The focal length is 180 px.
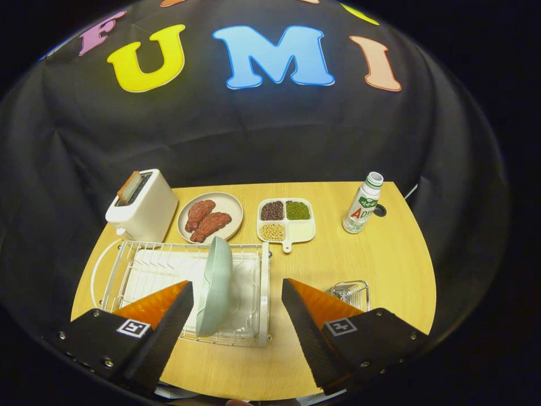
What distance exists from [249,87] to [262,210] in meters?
0.434

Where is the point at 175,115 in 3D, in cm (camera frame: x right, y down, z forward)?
(-29.6, -33.6, 48.5)

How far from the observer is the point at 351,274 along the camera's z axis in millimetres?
386

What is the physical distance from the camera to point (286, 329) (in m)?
0.293

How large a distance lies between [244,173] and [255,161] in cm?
7.5

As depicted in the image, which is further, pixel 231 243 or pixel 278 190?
pixel 278 190

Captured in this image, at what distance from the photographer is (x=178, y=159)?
24.08 inches

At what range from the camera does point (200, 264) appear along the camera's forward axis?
0.403 meters

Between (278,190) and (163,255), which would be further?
(278,190)

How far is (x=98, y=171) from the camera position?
0.563 meters

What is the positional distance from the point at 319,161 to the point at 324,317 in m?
0.660

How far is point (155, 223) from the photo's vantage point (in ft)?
1.428

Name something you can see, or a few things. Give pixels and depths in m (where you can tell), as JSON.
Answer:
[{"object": "white toaster", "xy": [142, 206], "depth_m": 0.387}, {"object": "pale green plate", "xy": [216, 286]}, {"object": "small bottle", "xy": [363, 203], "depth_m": 0.386}, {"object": "white wire dish rack", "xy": [141, 270]}, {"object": "small wire basket", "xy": [349, 294]}]

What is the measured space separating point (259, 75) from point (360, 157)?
1.645ft

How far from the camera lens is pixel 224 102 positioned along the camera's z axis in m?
0.483

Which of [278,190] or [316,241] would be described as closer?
[316,241]

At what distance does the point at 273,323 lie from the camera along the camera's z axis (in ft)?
1.001

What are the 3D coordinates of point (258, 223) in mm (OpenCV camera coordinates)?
(-30, 63, 494)
